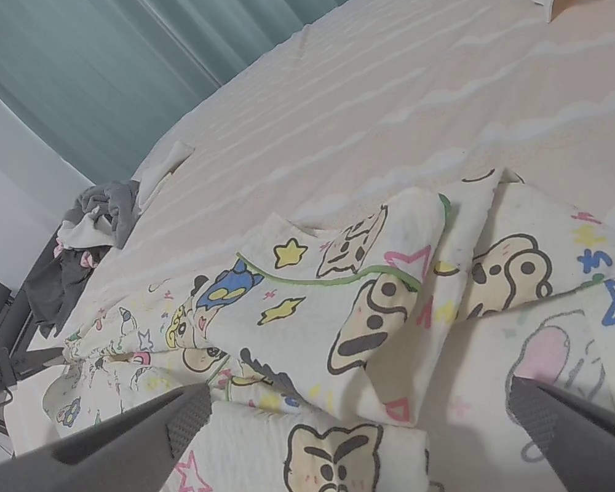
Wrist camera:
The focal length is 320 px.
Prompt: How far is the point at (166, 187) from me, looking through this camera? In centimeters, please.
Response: 65.4 cm

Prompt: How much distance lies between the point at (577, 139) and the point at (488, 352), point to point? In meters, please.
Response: 0.116 m

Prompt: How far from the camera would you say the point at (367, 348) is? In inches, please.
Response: 3.7 in

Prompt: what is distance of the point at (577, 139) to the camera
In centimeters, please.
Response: 11.9 cm

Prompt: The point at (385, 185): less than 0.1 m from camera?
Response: No

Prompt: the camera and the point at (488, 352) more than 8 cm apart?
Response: Yes

